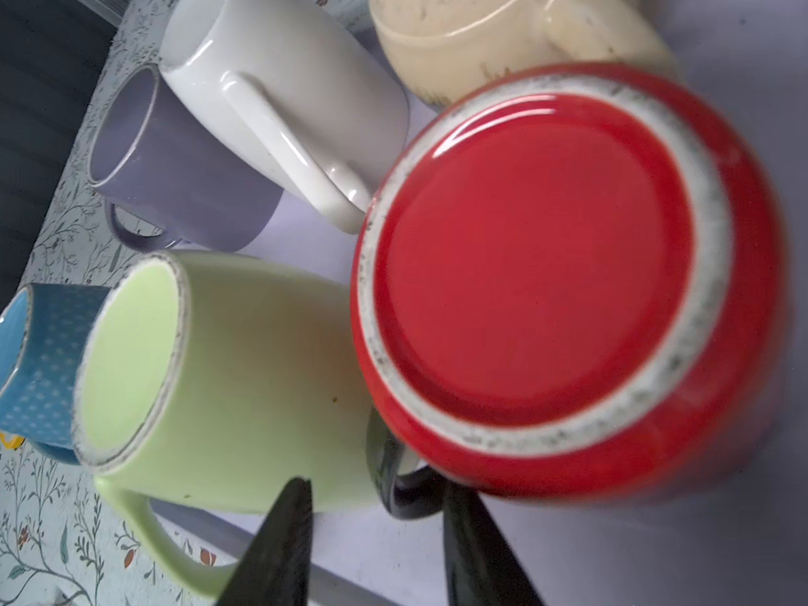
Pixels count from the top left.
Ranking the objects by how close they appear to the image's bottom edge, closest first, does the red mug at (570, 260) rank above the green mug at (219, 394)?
no
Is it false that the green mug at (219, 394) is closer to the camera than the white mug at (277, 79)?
no
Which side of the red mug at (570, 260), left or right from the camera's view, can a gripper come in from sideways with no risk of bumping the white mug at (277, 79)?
right
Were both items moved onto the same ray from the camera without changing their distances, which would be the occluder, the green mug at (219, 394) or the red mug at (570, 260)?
the red mug
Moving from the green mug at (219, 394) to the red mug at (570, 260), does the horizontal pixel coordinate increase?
yes
